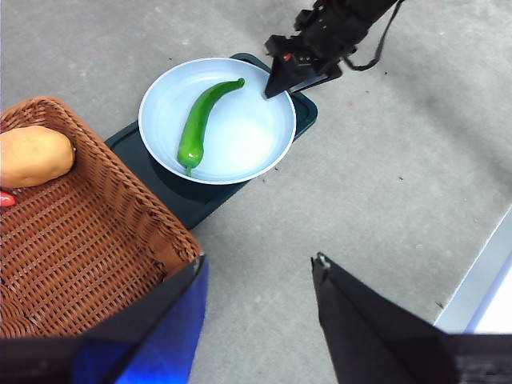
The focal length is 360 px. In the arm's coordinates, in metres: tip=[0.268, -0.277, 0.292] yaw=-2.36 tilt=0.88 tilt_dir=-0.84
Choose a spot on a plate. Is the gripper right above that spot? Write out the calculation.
Plate: at (248, 139)
Spot straight below the gripper: (248, 355)
Offset right in the image ~ -0.003 m
Offset up in the image ~ 0.264 m
Image right, in the arm's axes = (cos(yaw), sin(yaw)) = (cos(-2.36), sin(-2.36)) = (-0.710, -0.704)
Image up, in the arm's axes = (-sin(yaw), cos(yaw)) = (0.704, -0.710)
Move = offset right * image right + offset up * image up = -0.003 * (-0.710, -0.704) + 0.264 * (0.704, -0.710) = (0.188, -0.185) m
Goal = tip + move = (0.268, -0.277) + (0.188, -0.185) = (0.456, -0.462) m
Length of the move = sqrt(0.188**2 + (-0.185)**2) = 0.264 m
Lined up (within 0.02 m)? 0.264 >= 0.02, so no
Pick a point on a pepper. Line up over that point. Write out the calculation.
Pepper: at (199, 122)
Spot straight below the gripper: (248, 355)
Offset right in the image ~ -0.065 m
Offset up in the image ~ 0.261 m
Image right, in the arm's axes = (cos(yaw), sin(yaw)) = (cos(-2.36), sin(-2.36)) = (-0.710, -0.704)
Image up, in the arm's axes = (-sin(yaw), cos(yaw)) = (0.704, -0.710)
Move = offset right * image right + offset up * image up = -0.065 * (-0.710, -0.704) + 0.261 * (0.704, -0.710) = (0.230, -0.140) m
Goal = tip + move = (0.268, -0.277) + (0.230, -0.140) = (0.498, -0.417) m
Length of the move = sqrt(0.230**2 + (-0.140)**2) = 0.269 m
Already lined up (within 0.02 m)? 0.269 >= 0.02, so no
